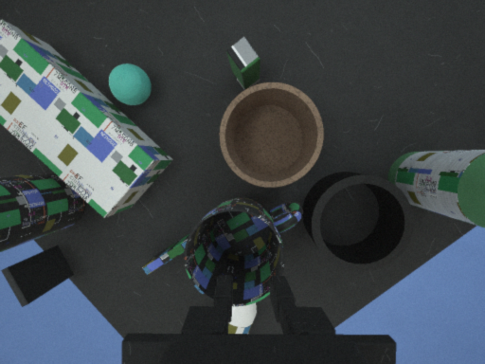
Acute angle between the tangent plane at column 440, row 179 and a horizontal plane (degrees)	90°
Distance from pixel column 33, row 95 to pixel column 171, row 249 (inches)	7.7 inches
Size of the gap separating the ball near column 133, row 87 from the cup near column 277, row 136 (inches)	3.6 inches
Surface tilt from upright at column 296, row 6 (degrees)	90°
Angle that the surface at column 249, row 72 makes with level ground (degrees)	89°
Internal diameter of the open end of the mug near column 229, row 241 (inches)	3.0 inches
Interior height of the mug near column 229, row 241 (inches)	3.3 inches
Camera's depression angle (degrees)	83°
